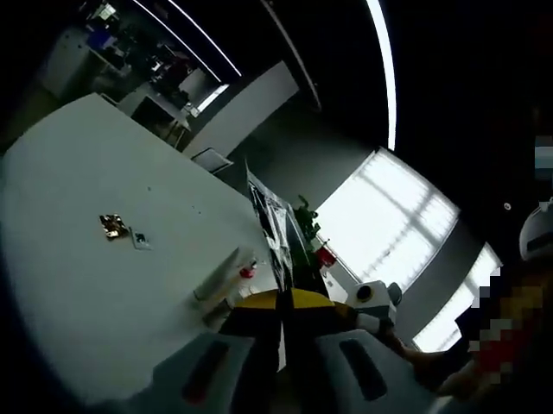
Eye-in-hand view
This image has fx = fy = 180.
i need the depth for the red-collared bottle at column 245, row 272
34 cm.
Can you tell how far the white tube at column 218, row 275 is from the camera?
29 cm.
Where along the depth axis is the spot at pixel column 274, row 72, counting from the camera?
245 cm.
